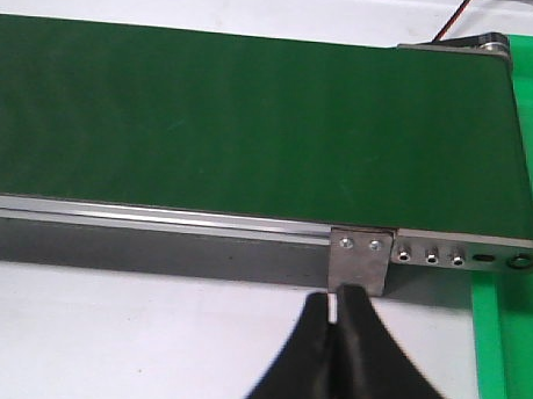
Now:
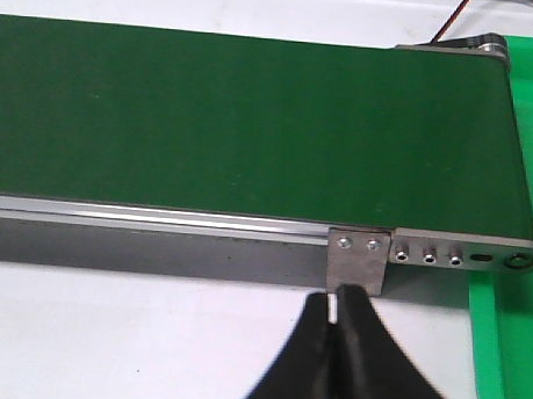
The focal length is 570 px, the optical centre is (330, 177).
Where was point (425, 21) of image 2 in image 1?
[427, 20]
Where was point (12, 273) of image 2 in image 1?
[14, 272]
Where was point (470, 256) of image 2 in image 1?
[473, 257]
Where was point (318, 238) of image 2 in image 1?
[320, 238]
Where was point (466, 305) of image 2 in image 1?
[468, 306]
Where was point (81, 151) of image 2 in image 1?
[83, 151]
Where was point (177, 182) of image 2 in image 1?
[178, 182]
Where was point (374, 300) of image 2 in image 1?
[375, 301]
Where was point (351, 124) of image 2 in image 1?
[353, 124]
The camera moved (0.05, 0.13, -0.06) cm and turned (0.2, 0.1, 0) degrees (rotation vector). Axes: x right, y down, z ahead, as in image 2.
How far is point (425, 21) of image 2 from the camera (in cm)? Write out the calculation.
In image 1: (427, 20)
Lens distortion: small
Corrected for the turn = (427, 20) rotated by (-0.2, -0.1, 0) degrees = (426, 22)
Disparity in x = 426 − 425 = 1 px, too small to triangulate
Depth by eye ≈ 52.0 cm
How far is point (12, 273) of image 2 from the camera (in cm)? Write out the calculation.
In image 1: (14, 272)
Lens distortion: small
Corrected for the turn = (14, 272) rotated by (-0.2, -0.1, 0) degrees = (13, 274)
Disparity in x = 13 − 12 = 1 px, too small to triangulate
Depth by eye ≈ 34.6 cm
